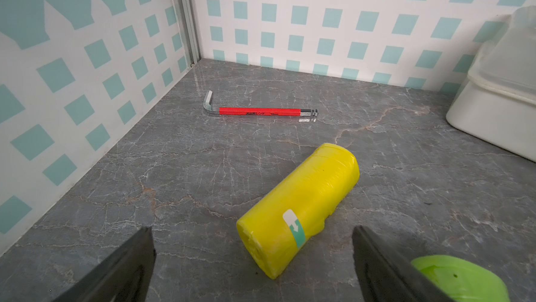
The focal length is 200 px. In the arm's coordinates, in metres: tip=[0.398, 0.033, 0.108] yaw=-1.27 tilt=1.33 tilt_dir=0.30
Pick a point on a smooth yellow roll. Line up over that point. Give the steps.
Smooth yellow roll: pixel (288, 216)
Where the gripper would land: (251, 297)
Offset right in the picture ~ 0.030 m
Offset up in the picture ~ 0.040 m
Picture right, in the arm's axes = (cos(yaw), sin(yaw)) = (cos(-1.27), sin(-1.27)) = (0.296, -0.955)
Picture up, in the arm's axes = (-sin(yaw), cos(yaw)) = (0.955, 0.296)
Move = offset right * picture right + offset up * picture up = 0.030 * (0.296, -0.955) + 0.040 * (0.955, 0.296) = (0.047, -0.017) m
New position = tip + move = (0.398, 0.033) + (0.047, -0.017) = (0.445, 0.016) m
Distance to move = sqrt(0.047**2 + (-0.017)**2) = 0.050 m
Lined up before moving (within 0.02 m)? 0.050 >= 0.02, so no
